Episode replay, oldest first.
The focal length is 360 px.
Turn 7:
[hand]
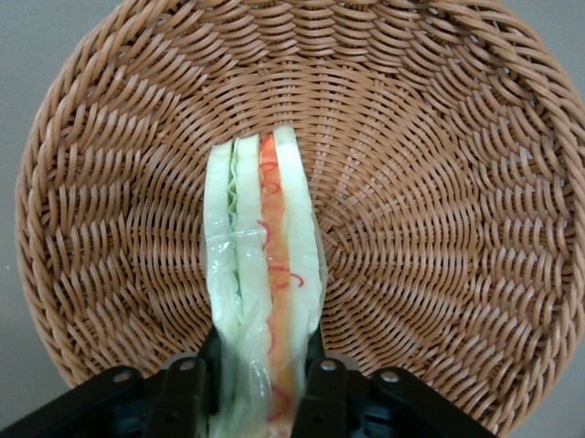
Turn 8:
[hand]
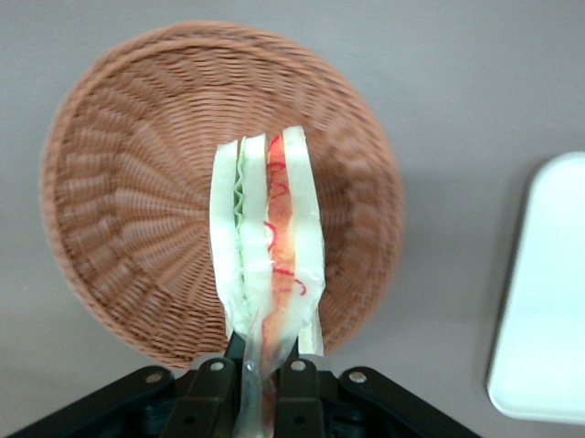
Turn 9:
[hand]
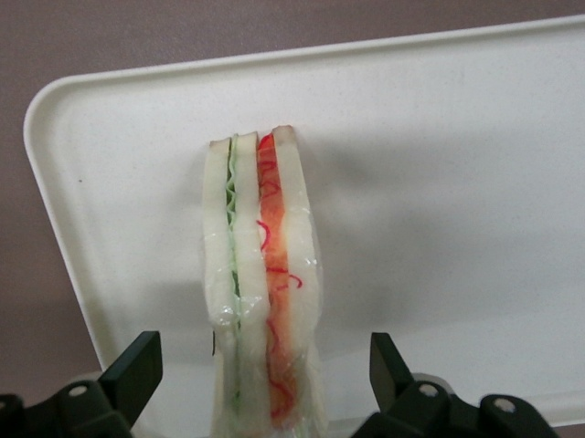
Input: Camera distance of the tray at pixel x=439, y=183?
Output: 207 mm
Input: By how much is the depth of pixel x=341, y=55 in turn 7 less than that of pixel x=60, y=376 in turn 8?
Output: 208 mm
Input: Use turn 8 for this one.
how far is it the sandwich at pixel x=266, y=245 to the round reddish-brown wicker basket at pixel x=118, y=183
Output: 237 mm
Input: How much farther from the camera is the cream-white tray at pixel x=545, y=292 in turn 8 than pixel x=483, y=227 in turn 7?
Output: 114 mm
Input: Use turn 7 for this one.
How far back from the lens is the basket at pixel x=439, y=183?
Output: 208 mm
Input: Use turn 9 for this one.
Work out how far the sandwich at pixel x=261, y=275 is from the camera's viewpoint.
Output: 143 mm
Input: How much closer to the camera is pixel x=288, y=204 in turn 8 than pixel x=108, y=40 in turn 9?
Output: 26 mm
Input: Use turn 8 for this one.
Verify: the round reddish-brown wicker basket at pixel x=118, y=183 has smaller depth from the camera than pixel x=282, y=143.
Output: nope
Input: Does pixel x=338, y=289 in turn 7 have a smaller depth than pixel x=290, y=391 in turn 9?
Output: nope
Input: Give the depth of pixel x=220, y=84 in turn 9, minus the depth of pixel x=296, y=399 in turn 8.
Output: 93 mm
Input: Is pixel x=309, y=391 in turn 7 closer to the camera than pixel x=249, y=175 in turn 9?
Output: yep
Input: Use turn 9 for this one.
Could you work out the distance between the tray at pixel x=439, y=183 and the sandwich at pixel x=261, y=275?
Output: 125 mm
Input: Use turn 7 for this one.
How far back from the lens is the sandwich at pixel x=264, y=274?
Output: 144 mm
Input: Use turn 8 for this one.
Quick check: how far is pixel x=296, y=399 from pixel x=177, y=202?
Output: 271 mm
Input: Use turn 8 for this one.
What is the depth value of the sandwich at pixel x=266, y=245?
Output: 145 mm
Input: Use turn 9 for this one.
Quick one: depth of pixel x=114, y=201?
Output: 202 mm
